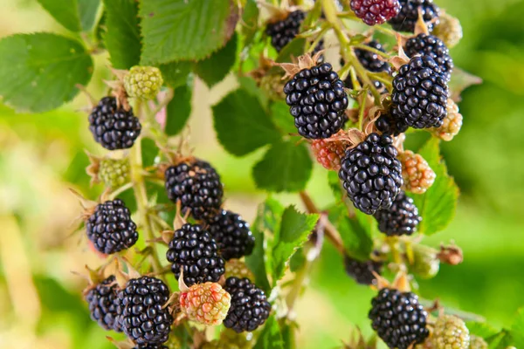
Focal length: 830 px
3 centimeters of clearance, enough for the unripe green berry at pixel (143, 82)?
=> yes
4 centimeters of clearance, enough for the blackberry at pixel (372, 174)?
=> yes
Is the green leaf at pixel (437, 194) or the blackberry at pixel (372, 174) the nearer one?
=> The blackberry is the nearer one.
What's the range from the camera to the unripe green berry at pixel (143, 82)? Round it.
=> Depth: 28 centimeters.
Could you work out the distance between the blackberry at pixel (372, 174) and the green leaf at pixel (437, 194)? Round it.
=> ~9 centimeters
